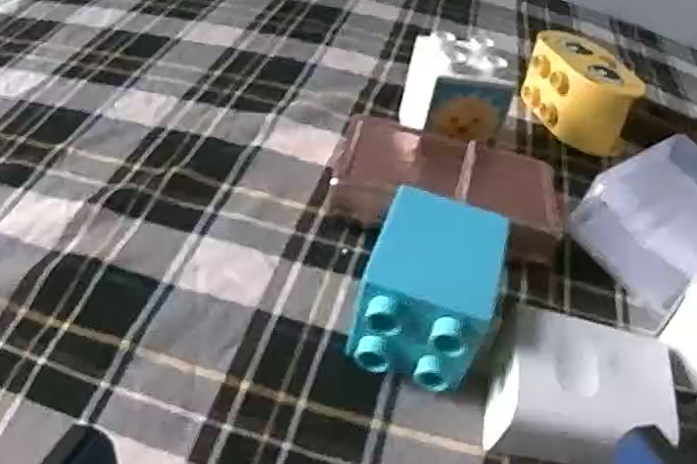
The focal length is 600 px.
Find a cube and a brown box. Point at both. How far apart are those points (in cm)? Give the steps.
Cube: pixel (437, 260), depth ≈ 14.4 cm
Brown box: pixel (382, 155), depth ≈ 19.2 cm
Difference across the image ≈ 3.6 cm
Depth difference = 19.2 - 14.4 = 4.8 cm
Straight-line distance = √(difference across the image² + depth difference²) = √(3.6² + 4.8²) = 6.0 cm
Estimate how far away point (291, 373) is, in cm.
15.2
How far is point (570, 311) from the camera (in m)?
0.182
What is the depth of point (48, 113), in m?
0.212
